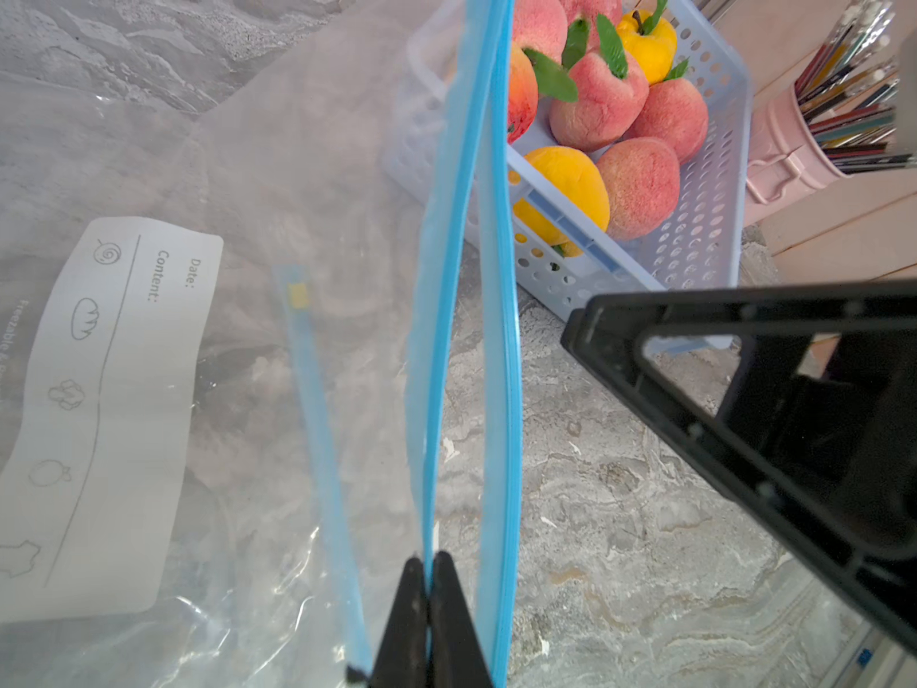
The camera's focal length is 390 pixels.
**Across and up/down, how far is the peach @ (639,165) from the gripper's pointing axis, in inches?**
In the tool frame, pointing the fingers straight at the peach @ (639,165) calls for a shift of 6 inches to the right and 3 inches up.

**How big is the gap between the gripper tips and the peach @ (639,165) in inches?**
Close to 12 inches.

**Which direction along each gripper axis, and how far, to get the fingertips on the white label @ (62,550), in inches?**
Using the gripper's own axes, the move from the fingertips to the white label @ (62,550) is 6 inches to the left, 2 inches down and 2 inches forward.

